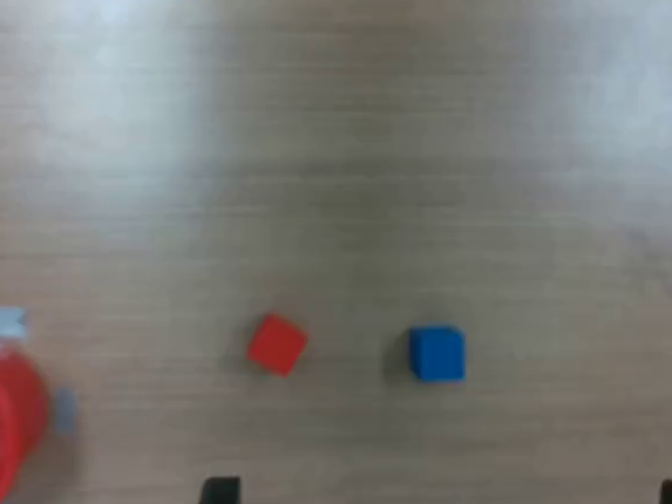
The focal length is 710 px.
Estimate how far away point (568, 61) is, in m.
0.421
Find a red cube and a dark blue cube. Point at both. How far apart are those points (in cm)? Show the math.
Red cube: pixel (279, 341), depth ≈ 39.1 cm
Dark blue cube: pixel (435, 346), depth ≈ 39.6 cm
Offset across the image ≈ 8.6 cm
Depth offset = 39.6 - 39.1 = 0.5 cm
Straight-line distance = √(offset across the image² + depth offset²) = √(8.6² + 0.5²) = 8.6 cm
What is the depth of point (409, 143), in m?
0.418
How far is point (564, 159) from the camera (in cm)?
42.3
